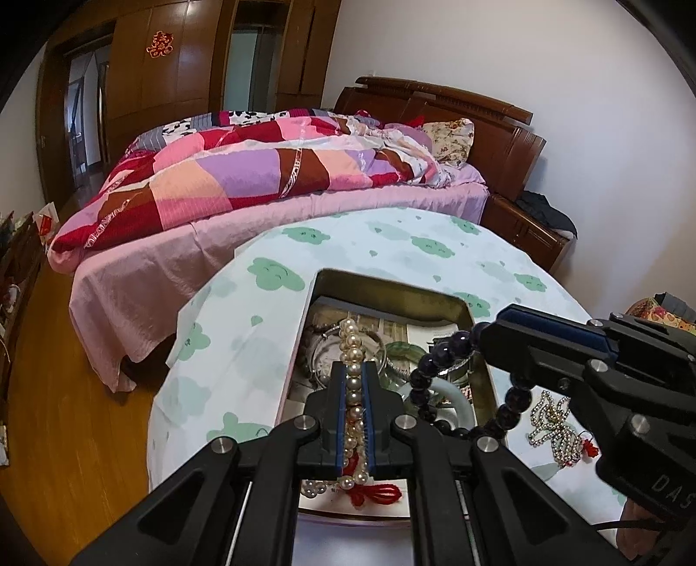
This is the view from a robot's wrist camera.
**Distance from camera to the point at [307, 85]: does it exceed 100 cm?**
Yep

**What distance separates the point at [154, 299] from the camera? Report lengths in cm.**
58.5 cm

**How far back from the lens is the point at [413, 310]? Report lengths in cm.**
26.5 cm

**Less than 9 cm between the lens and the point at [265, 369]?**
Nope

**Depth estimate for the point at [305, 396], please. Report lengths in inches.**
7.4 in

